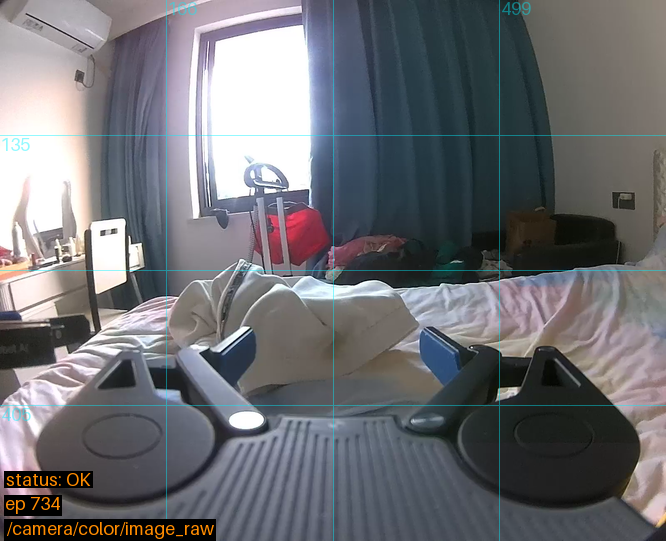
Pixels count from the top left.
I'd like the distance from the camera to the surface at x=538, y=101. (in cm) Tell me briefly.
I'd say 150 cm.
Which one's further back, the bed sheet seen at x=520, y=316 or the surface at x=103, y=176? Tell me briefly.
That's the surface at x=103, y=176.
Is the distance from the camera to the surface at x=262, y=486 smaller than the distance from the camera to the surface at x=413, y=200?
Yes
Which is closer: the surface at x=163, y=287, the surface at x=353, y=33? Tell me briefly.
the surface at x=353, y=33
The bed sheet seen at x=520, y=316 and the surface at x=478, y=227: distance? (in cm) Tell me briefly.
Close to 122 cm.
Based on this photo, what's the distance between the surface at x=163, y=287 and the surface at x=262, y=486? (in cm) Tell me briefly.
The distance is about 220 cm.
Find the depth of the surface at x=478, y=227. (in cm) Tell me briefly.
Its depth is about 163 cm.
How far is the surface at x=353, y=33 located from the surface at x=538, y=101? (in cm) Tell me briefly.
Looks like 124 cm.
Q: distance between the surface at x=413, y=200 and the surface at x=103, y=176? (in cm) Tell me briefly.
~222 cm
